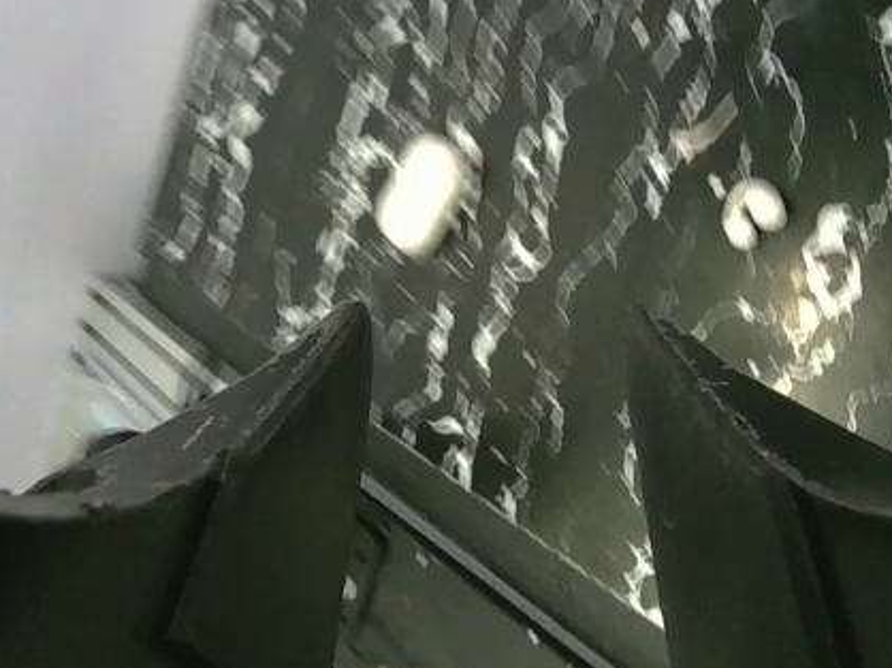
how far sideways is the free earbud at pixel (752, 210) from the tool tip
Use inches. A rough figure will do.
4 inches right
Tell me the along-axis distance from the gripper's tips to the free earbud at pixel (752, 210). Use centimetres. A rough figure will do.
16 centimetres
